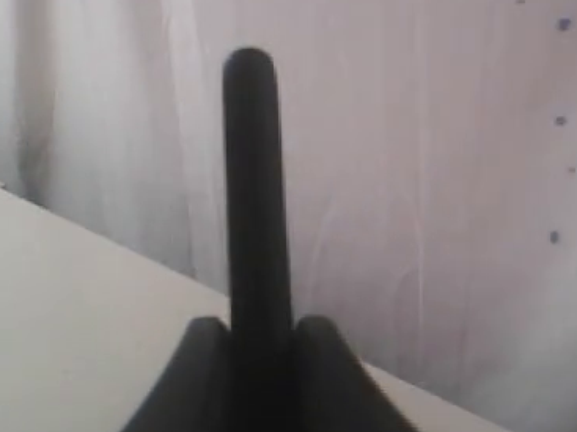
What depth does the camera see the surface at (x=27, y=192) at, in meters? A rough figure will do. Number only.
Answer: 1.43
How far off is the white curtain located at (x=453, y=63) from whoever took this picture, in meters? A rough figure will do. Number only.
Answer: 0.71
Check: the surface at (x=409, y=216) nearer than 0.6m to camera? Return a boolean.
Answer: False
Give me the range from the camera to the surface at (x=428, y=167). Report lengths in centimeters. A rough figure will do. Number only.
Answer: 77
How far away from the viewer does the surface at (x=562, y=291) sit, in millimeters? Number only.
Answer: 712
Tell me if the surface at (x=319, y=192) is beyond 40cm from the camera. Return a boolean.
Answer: True
